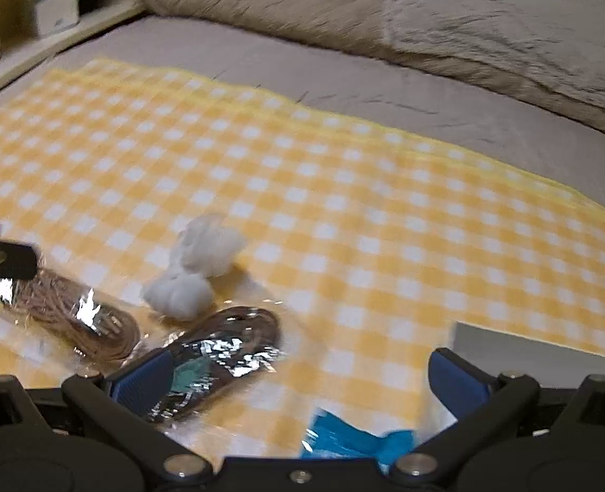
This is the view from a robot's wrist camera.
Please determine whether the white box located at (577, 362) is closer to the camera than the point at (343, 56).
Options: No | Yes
Yes
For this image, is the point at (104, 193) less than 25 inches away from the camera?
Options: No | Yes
Yes
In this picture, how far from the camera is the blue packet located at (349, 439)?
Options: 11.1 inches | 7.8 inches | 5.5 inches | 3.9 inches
7.8 inches
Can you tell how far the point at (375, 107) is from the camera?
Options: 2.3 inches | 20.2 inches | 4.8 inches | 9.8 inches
20.2 inches
